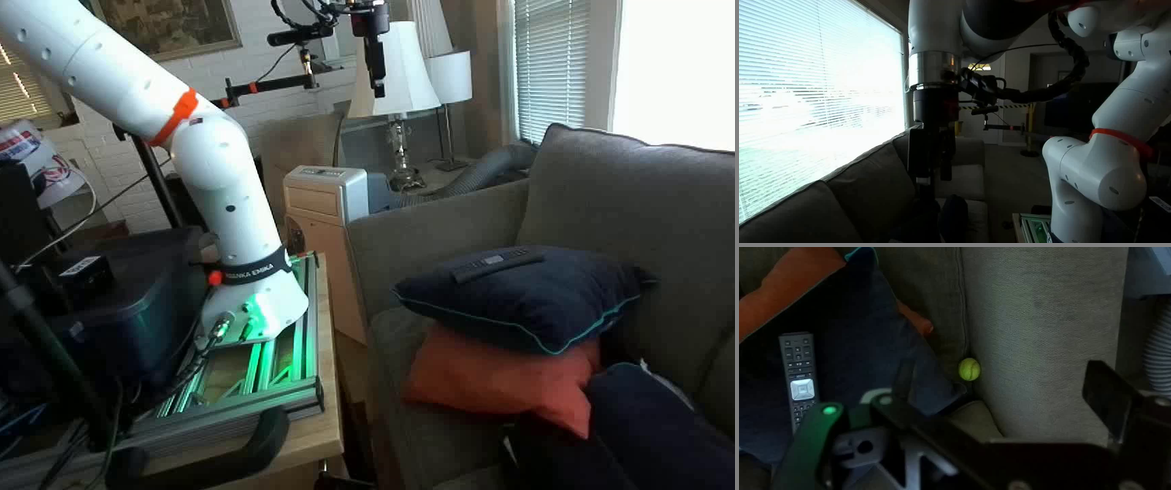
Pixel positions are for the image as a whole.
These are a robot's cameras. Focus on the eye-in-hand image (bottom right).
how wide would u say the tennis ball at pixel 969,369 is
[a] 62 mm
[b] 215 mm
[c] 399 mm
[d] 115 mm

a

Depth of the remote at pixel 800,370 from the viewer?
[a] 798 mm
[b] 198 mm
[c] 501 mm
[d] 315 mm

c

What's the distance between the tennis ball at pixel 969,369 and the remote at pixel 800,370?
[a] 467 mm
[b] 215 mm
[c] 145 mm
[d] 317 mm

a

